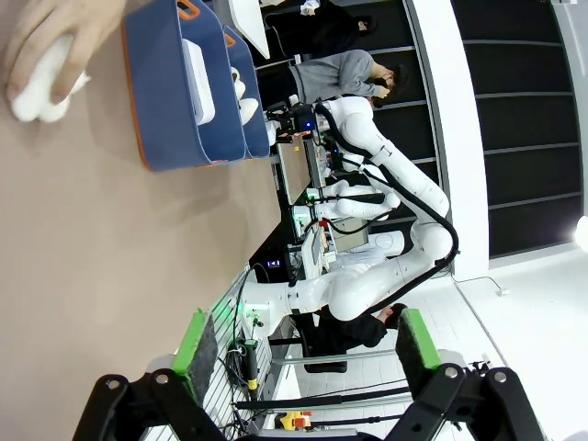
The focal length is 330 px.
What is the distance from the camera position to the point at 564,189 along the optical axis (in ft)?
11.53

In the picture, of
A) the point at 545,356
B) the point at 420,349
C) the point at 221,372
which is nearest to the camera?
the point at 420,349

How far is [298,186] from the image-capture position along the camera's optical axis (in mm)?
2353

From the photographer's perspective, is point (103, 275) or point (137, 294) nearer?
point (103, 275)

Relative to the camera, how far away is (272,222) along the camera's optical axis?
3.471ft

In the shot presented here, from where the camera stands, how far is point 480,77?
3468mm

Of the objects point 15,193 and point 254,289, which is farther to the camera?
point 254,289

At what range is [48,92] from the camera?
0.724 ft

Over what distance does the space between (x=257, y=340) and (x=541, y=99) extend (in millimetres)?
4557

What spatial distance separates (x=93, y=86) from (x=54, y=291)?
240 mm

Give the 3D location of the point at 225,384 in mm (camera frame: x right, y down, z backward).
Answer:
(-190, 444, -847)

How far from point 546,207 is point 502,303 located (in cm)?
161.7

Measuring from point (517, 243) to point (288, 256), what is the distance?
331.2 centimetres

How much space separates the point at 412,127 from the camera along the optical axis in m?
4.01

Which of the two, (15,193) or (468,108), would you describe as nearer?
(15,193)

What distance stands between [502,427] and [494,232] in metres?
4.66

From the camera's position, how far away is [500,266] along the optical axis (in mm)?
3944

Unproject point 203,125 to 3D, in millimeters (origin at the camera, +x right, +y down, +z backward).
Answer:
(-167, -185, -584)

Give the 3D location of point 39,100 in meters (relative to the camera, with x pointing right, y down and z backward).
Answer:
(-0.222, -0.109, -0.216)

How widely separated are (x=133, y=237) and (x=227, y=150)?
10.51 inches

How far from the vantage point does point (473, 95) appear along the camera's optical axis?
11.667 feet

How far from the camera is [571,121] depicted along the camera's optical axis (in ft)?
10.64

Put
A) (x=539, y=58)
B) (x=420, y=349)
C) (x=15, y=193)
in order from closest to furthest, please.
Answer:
(x=420, y=349)
(x=15, y=193)
(x=539, y=58)
